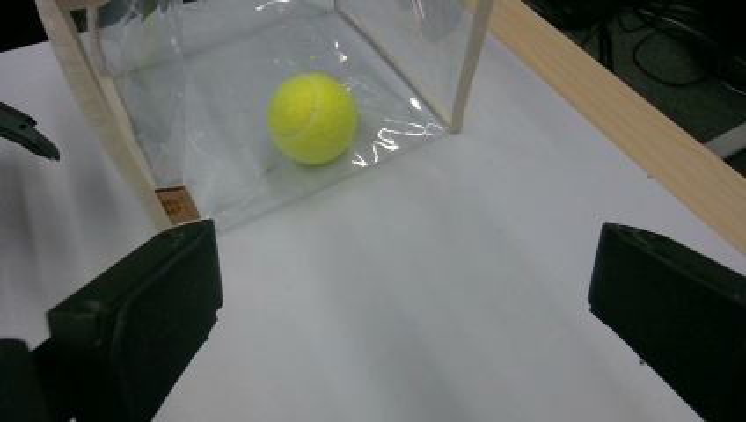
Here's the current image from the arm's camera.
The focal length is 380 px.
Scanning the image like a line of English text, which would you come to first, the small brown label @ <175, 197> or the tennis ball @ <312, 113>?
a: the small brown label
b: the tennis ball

a: the small brown label

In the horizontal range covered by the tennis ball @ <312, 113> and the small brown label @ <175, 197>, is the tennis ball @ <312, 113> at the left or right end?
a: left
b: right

b: right

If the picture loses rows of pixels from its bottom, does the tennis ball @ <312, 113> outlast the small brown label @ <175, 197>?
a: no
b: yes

b: yes

